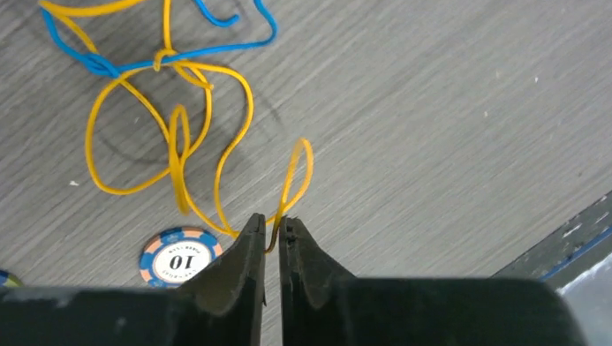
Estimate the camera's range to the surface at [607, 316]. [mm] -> I'd say 523mm.
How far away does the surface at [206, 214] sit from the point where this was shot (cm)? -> 17.8cm or so.
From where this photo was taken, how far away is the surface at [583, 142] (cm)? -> It's roughly 27.7cm from the lens.
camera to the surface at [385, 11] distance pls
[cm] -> That's 16.1cm.
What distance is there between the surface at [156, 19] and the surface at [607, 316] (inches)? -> Looks like 25.4in.
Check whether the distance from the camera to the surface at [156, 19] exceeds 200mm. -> no
